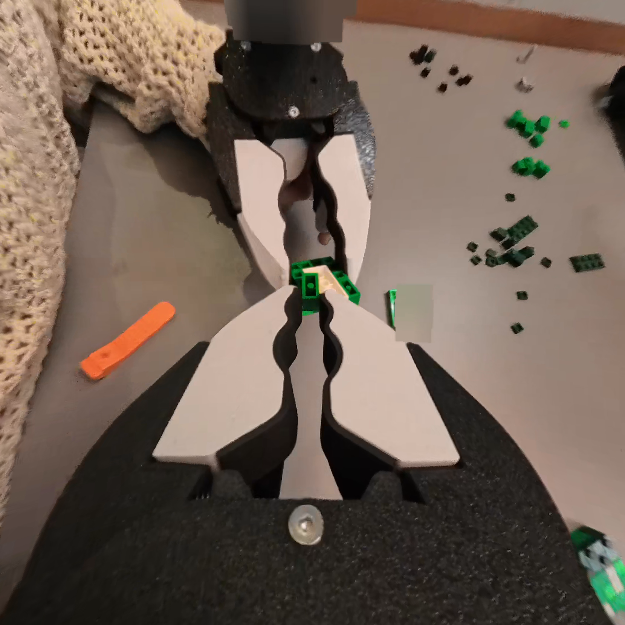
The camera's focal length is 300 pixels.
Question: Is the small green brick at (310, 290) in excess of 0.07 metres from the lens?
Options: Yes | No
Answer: Yes

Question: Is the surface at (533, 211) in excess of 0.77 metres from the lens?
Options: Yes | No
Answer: No

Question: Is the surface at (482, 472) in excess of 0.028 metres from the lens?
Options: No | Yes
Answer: Yes

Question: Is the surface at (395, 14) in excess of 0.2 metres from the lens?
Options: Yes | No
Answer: Yes

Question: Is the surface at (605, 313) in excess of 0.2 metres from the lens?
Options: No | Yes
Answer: Yes

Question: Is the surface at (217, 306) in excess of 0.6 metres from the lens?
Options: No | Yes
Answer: No

